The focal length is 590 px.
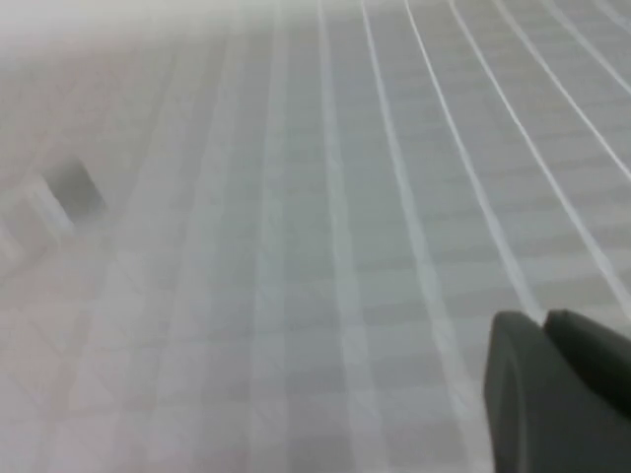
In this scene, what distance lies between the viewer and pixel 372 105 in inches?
20.09

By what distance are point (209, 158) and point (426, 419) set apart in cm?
29.8

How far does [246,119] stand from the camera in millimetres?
530

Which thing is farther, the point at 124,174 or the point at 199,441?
the point at 124,174

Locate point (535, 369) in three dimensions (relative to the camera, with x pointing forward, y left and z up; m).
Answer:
(0.091, -0.034, -0.019)

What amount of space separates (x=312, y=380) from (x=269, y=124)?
0.912 feet

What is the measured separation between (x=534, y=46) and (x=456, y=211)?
0.808 feet

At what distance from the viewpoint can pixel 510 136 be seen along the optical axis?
0.440 m

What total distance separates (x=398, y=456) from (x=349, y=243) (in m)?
0.149

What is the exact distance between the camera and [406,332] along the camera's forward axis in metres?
0.314

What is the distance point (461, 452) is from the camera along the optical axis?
0.846 feet

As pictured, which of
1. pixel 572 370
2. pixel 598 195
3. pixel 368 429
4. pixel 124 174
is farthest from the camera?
pixel 124 174

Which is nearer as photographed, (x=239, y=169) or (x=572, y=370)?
(x=572, y=370)

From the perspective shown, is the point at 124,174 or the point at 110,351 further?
the point at 124,174

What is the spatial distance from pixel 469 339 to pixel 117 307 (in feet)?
0.700

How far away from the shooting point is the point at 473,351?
297 millimetres

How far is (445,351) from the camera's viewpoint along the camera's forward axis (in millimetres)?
300

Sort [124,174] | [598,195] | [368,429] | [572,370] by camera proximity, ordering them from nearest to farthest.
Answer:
[572,370] < [368,429] < [598,195] < [124,174]

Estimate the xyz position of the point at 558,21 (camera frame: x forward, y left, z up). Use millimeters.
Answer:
(574, -240, 213)

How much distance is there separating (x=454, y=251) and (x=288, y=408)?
0.138 m

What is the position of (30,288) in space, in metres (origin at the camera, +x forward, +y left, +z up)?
(0.406, 0.188, -0.031)

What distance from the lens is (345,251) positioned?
1.224ft

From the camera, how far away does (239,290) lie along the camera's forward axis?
365 mm
